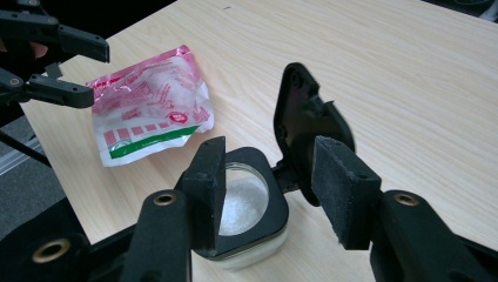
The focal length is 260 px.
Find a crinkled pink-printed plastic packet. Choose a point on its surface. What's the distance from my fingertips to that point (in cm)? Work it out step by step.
Where the fingertips would meet: pixel (268, 155), depth ≈ 11.2 cm
Crinkled pink-printed plastic packet: pixel (153, 108), depth ≈ 29.5 cm
Ahead = object depth − fingertip depth = 29.5 − 11.2 = 18.3 cm
Right of the fingertips ≈ -11.9 cm
Down from the fingertips ≈ -4.4 cm
Distance = √(ahead² + right² + down²) = √(18.3² + (-11.9)² + (-4.4)²) = 22.3 cm
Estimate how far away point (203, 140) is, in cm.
32.1
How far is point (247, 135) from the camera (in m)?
0.317
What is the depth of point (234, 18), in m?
0.463
